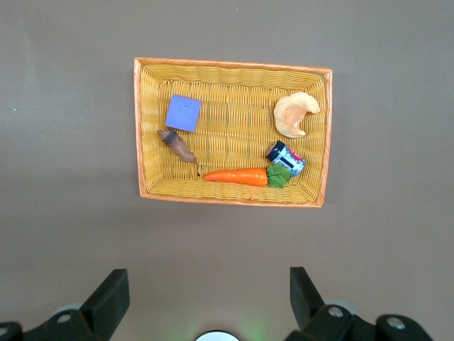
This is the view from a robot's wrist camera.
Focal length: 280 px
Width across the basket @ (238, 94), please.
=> Around 0.395 m across.
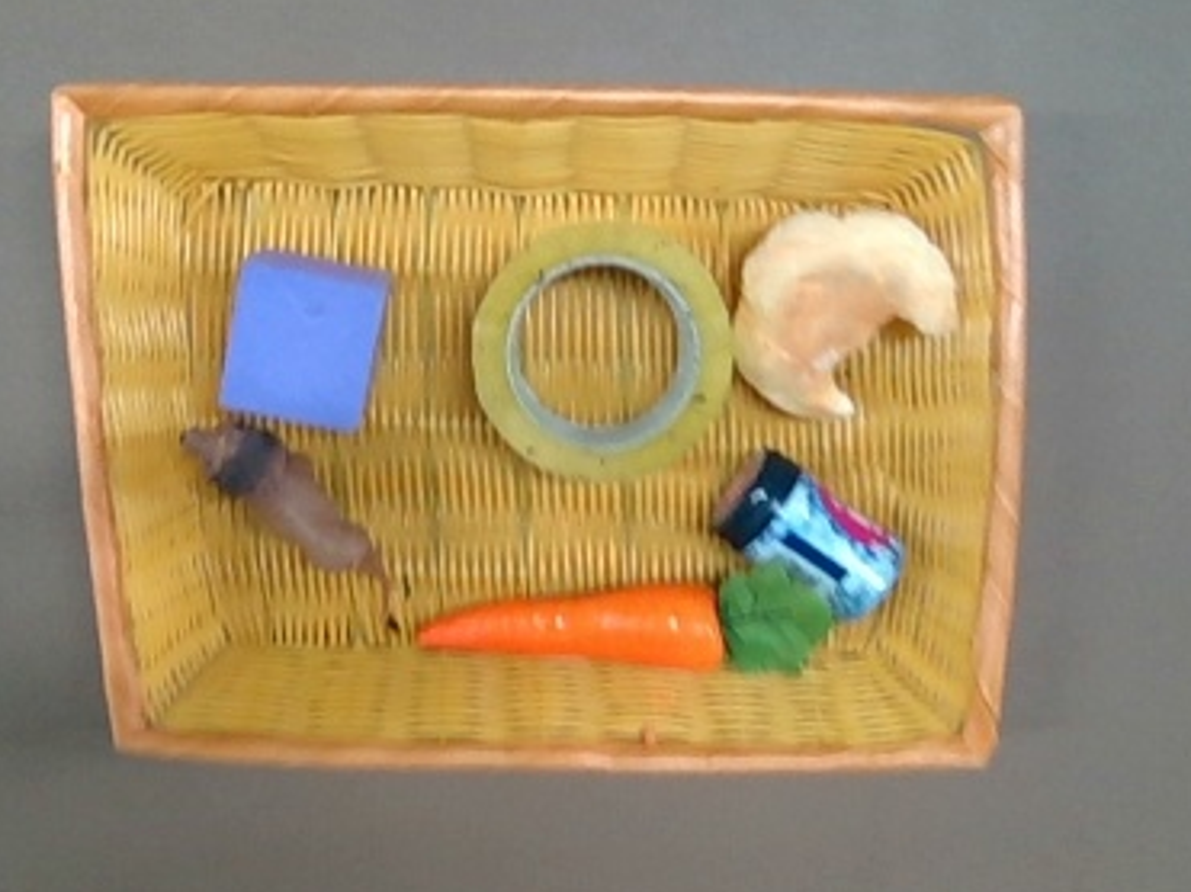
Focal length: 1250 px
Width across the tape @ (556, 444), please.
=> Around 0.109 m across.
